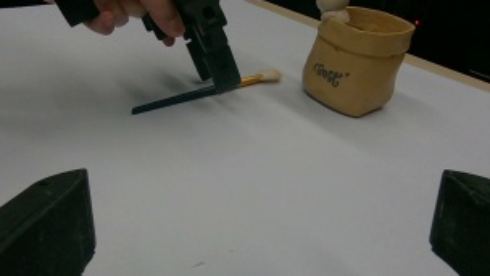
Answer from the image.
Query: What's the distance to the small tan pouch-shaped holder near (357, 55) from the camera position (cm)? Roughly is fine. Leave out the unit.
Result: 29
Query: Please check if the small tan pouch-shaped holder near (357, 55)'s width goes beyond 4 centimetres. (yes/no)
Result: yes
